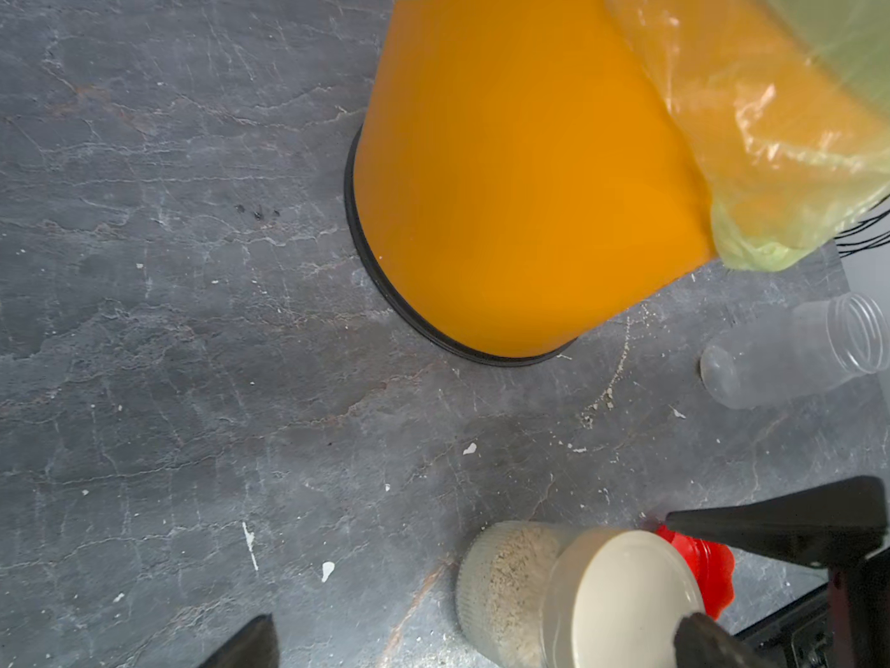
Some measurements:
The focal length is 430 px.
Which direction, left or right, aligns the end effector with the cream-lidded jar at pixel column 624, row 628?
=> right
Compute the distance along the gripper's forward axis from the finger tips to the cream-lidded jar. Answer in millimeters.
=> 56
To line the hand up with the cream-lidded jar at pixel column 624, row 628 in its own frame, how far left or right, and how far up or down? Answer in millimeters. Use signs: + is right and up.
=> 62, -79
